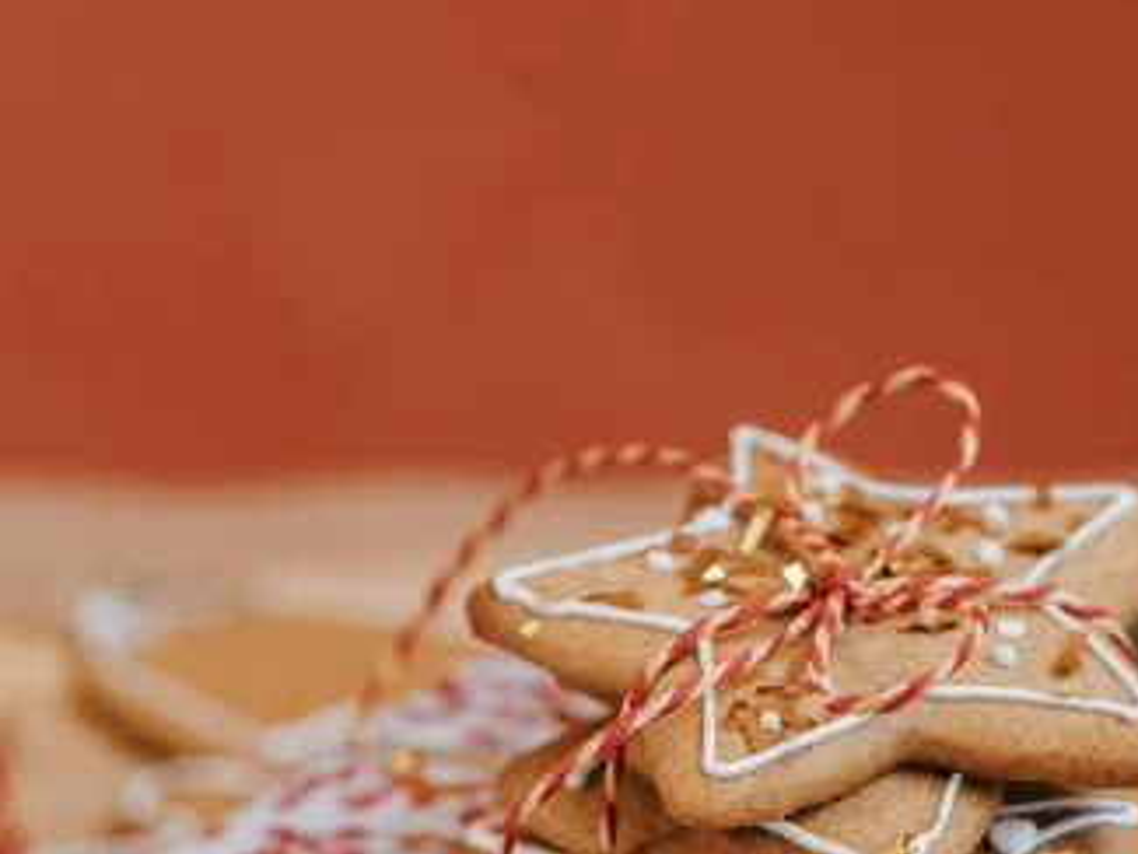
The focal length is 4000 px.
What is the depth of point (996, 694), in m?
0.538
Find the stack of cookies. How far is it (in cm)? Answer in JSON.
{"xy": [856, 803], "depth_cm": 52.9}
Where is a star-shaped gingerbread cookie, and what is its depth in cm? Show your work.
Position in the image: (786, 722)
Opposite edges: (484, 638), (1115, 638)
Apparent span = 1115 - 484 = 631 px
Real span ~ 8.7 cm
Distance = focal length * real span / apparent span = 4000 * 8.7 / 631 = 55.2 cm
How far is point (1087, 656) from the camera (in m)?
0.554
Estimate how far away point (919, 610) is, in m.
0.557
